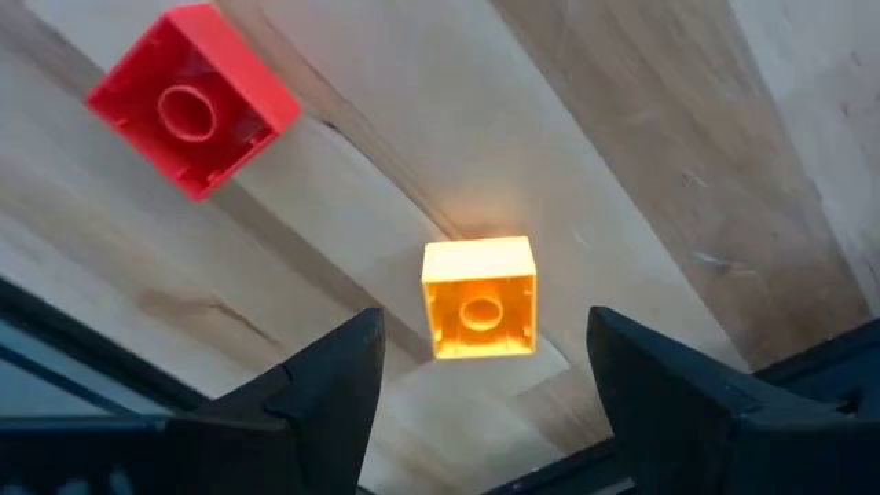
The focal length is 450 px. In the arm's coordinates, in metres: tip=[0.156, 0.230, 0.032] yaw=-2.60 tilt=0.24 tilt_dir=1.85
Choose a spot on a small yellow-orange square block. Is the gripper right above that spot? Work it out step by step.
Small yellow-orange square block: at (479, 315)
Where the gripper would land: (490, 271)
Gap right in the image ≈ -0.003 m
Gap up in the image ≈ -0.016 m
Image right, in the arm's axes = (cos(yaw), sin(yaw)) = (cos(-2.60), sin(-2.60)) = (-0.857, -0.516)
Image up, in the arm's axes = (-sin(yaw), cos(yaw)) = (0.516, -0.857)
Move = gap right × image right + gap up × image up = -0.003 × (-0.857, -0.516) + (-0.016) × (0.516, -0.857) = (-0.006, 0.015) m
Target = tip + move = (0.156, 0.230) + (-0.006, 0.015) = (0.150, 0.245) m
Distance to move = √((-0.006)² + 0.015²) = 0.016 m
Lined up (within 0.02 m)? 0.016 < 0.02, so yes
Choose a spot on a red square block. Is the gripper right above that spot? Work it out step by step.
Red square block: at (193, 101)
Where the gripper would land: (490, 271)
Gap right in the image ≈ -0.075 m
Gap up in the image ≈ 0.045 m
Image right, in the arm's axes = (cos(yaw), sin(yaw)) = (cos(-2.60), sin(-2.60)) = (-0.857, -0.516)
Image up, in the arm's axes = (-sin(yaw), cos(yaw)) = (0.516, -0.857)
Move = gap right × image right + gap up × image up = -0.075 × (-0.857, -0.516) + 0.045 × (0.516, -0.857) = (0.087, 0.000) m
Target = tip + move = (0.156, 0.230) + (0.087, 0.000) = (0.243, 0.230) m
Distance to move = √(0.087² + 0.000²) = 0.087 m
Lined up (within 0.02 m)? 0.087 ≥ 0.02, so no
